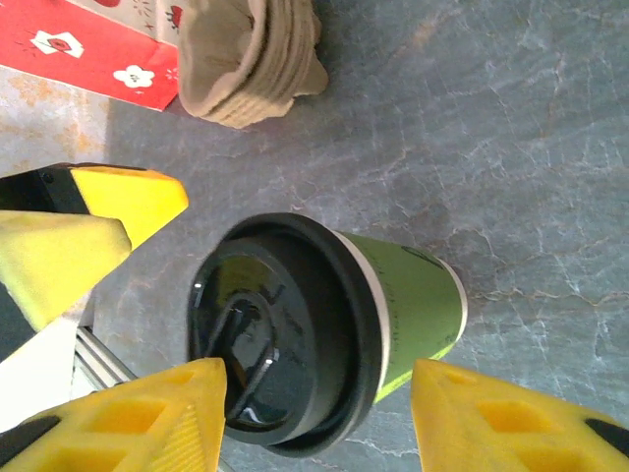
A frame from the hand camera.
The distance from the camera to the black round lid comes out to 122 millimeters.
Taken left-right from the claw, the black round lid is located 15 millimeters left.
